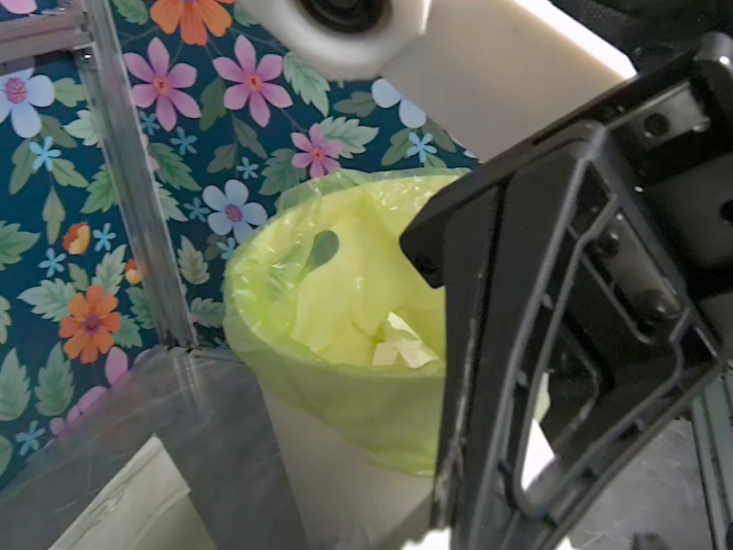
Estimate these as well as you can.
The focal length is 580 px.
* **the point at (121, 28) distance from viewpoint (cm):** 74.7
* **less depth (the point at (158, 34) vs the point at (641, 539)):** point at (641, 539)
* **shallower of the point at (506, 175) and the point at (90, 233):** point at (506, 175)
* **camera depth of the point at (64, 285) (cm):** 77.6
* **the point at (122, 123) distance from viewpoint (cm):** 78.5
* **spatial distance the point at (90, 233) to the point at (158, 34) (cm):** 24.0
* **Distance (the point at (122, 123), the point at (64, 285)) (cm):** 19.1
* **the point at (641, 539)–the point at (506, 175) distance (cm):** 8.2
